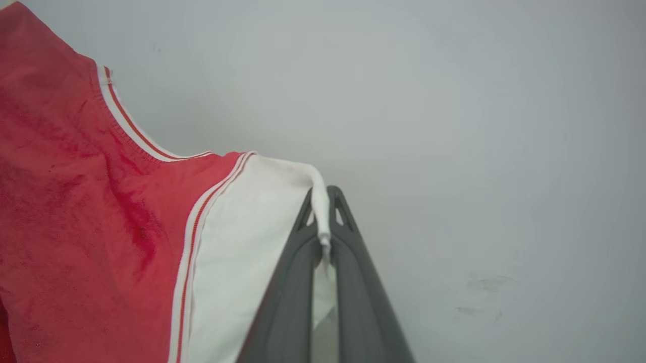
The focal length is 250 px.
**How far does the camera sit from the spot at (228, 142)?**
18.6 in.

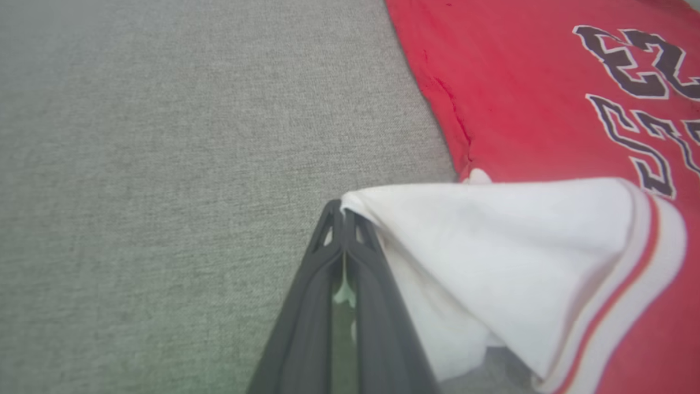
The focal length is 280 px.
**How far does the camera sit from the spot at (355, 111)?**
5.9 in.

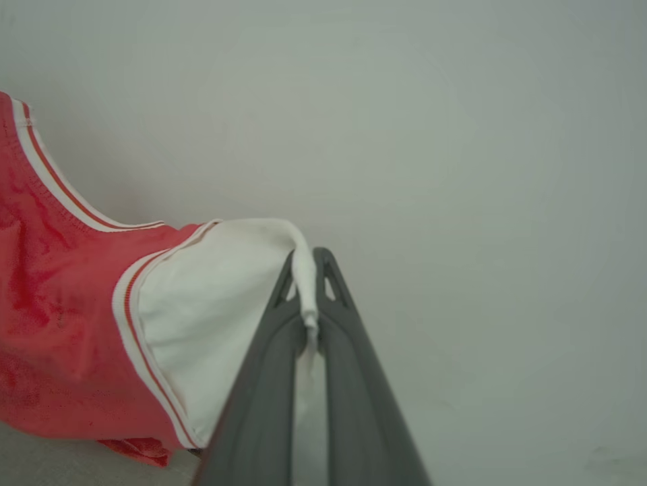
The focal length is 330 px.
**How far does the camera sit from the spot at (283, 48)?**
9.0 in.

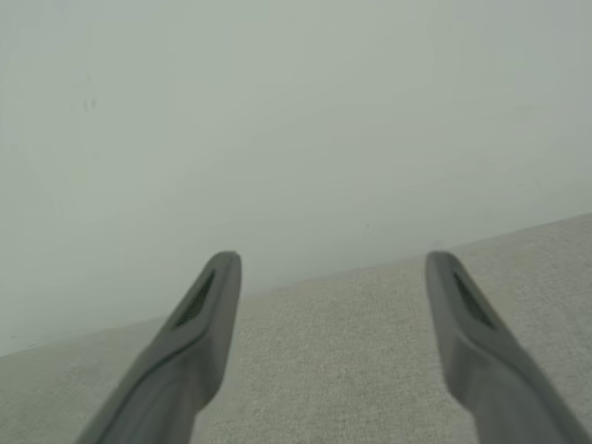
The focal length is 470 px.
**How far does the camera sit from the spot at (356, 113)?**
24.1 in.

